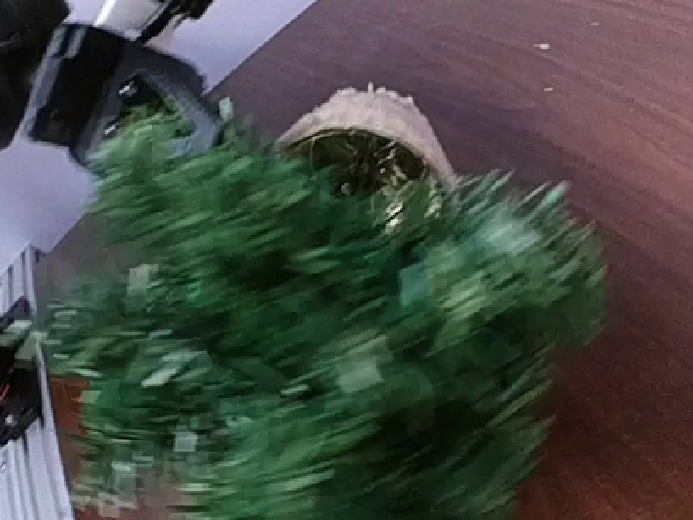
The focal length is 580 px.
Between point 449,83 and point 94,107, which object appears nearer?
point 94,107

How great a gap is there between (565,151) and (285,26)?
17.85 inches

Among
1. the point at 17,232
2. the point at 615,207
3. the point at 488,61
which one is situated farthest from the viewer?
the point at 17,232

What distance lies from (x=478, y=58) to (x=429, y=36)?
0.076m

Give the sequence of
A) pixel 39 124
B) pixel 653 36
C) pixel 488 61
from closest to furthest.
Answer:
pixel 39 124 → pixel 653 36 → pixel 488 61

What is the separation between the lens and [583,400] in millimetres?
261

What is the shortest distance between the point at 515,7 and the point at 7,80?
0.416 meters

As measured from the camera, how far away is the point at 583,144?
13.67 inches

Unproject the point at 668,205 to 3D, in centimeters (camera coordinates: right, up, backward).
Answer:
(18.4, 3.1, -29.3)

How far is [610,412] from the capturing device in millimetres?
250

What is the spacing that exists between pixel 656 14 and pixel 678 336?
276 mm

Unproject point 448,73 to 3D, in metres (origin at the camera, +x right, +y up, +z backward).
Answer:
(0.085, 0.156, -0.459)

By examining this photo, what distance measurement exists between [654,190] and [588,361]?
0.113 meters

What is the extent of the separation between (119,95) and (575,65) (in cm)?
31.7

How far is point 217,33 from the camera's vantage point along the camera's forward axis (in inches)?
27.36

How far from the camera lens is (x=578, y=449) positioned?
24.8 cm

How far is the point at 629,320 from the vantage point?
0.271m

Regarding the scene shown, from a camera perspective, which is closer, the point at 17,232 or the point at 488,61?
the point at 488,61

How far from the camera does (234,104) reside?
2.043ft

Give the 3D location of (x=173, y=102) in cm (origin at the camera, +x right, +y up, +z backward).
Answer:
(-8.1, 7.4, -25.5)

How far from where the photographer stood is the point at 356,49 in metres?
0.558

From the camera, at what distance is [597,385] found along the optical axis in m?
0.261

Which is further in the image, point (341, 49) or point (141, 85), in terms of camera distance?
point (341, 49)
